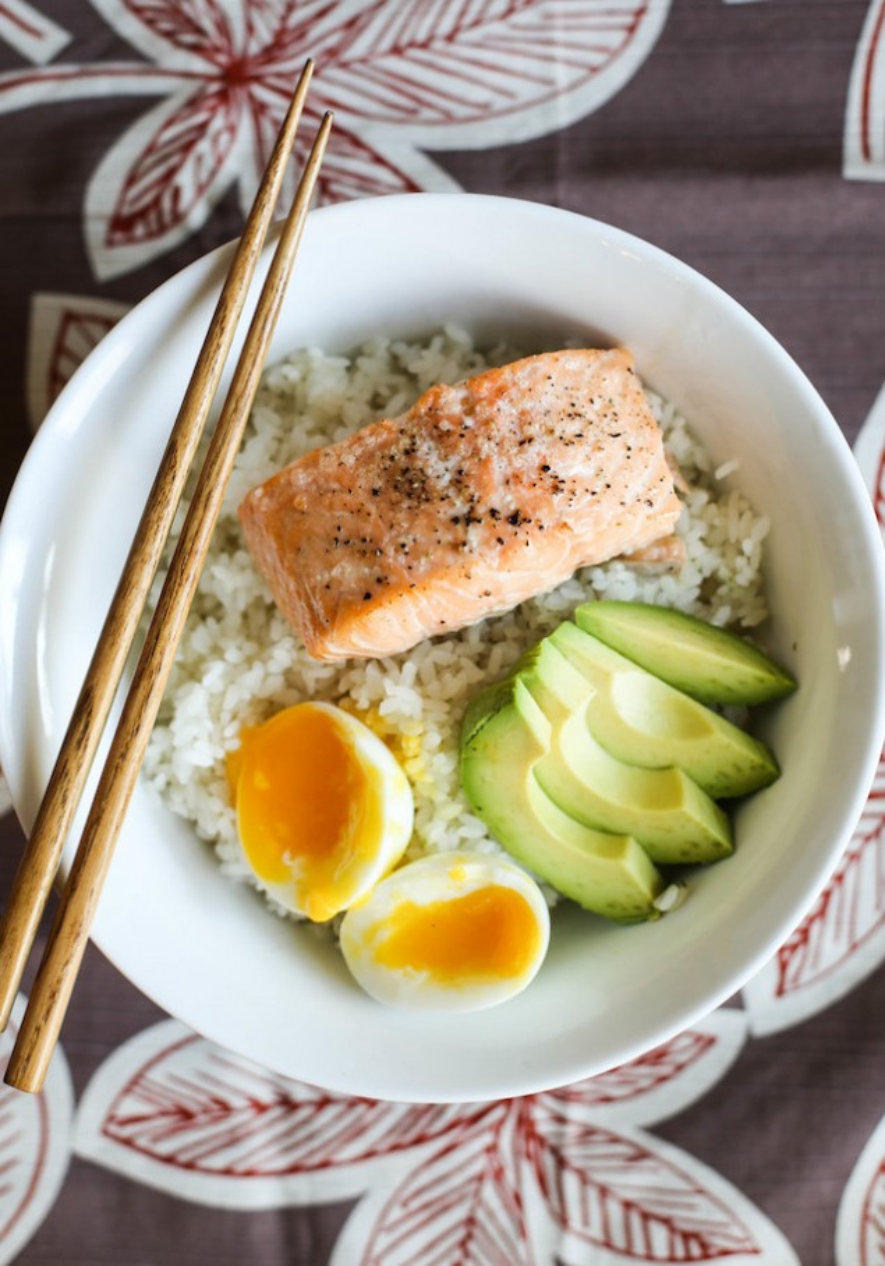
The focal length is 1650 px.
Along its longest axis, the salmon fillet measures 103 mm.
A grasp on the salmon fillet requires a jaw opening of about 55 mm.
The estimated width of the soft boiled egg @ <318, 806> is 44 mm.
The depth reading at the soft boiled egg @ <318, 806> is 413 mm.
